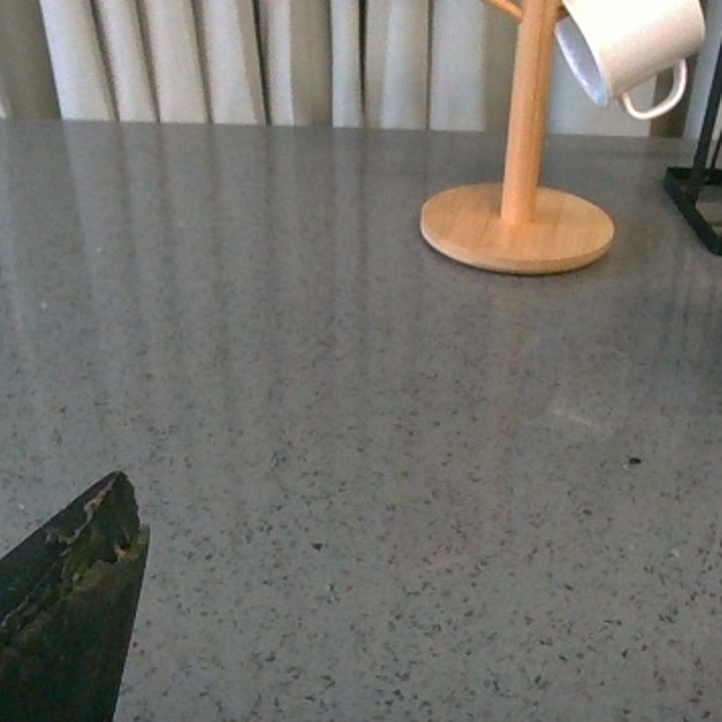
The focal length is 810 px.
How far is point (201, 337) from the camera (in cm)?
43.0
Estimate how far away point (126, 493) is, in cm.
9.4
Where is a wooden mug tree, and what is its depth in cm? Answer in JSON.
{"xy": [516, 226], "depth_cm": 53.1}
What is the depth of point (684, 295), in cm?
48.1
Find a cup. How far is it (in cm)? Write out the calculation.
Location: (631, 27)
Endpoints: (576, 75), (701, 7)
Span in the image = √((701 − 576)² + (75 − 7)²) = 142 px
Actual span ≈ 8.0 cm
Depth = focal length × actual span ÷ span in the image = 810 × 8.0 ÷ 142 = 45.6 cm
